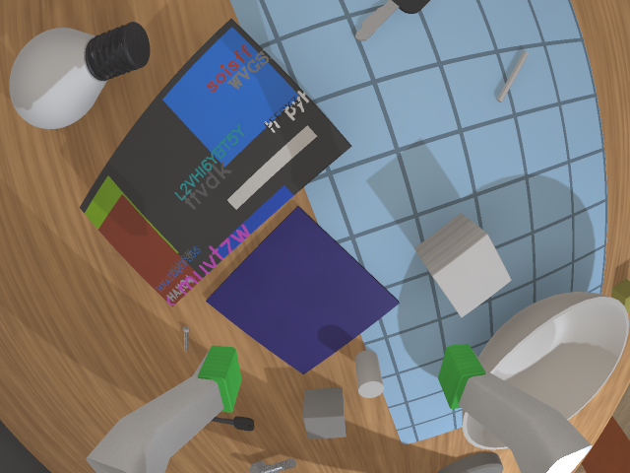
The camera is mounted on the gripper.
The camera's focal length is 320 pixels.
Q: For the log: distance between point [92, 162] and the cap at [368, 374]?
A) 51.2 cm
B) 34.1 cm
C) 22.8 cm
A: C
Q: If you measured from the camera, would the cube at [464, 263] or the tile at [301, 294] be closer?
A) the cube
B) the tile
A: A
Q: In terms of distance to the camera, which is greater: the cap at [368, 374] or the box at [210, 163]?
A) the cap
B) the box
A: A
Q: Camera distance of the bolt at [186, 337]?
A) 21.0 cm
B) 11.7 cm
C) 37.8 cm
D) 6.5 cm
A: A
Q: Which is closer to where the photo was taken from, point [187, 99] or point [5, 248]?
A) point [187, 99]
B) point [5, 248]
A: A
